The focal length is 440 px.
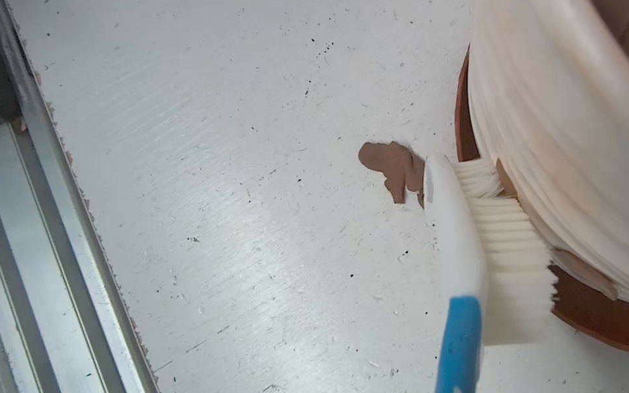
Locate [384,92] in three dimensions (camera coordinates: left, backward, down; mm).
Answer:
(-42, -245, -55)

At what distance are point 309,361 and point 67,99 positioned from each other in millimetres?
197

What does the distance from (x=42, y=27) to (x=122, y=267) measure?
0.479ft

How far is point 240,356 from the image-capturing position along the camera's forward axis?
0.803 ft

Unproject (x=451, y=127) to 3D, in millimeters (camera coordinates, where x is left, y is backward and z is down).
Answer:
(-77, -233, -36)

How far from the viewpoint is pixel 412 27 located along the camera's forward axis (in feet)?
0.81

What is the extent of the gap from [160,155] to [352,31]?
12.7cm

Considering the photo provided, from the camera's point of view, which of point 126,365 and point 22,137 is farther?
point 22,137

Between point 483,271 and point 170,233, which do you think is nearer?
point 483,271

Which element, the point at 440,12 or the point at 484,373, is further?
the point at 440,12

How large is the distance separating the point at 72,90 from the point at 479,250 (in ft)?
0.86

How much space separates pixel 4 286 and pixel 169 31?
0.15m

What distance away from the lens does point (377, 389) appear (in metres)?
0.23

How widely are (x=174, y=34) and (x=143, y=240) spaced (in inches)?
4.45

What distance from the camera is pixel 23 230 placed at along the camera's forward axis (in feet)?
0.93

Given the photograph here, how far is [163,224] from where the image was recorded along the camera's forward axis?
0.27 meters

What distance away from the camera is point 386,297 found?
0.752ft

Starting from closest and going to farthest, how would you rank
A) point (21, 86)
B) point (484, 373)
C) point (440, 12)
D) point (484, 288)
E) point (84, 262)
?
point (484, 288), point (484, 373), point (440, 12), point (84, 262), point (21, 86)

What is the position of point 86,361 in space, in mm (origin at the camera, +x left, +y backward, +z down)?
(111, -264, 78)

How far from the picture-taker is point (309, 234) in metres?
0.24

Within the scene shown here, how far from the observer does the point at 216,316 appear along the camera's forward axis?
0.25m

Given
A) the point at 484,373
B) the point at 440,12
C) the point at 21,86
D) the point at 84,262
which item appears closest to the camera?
the point at 484,373

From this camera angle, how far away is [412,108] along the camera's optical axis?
240 mm
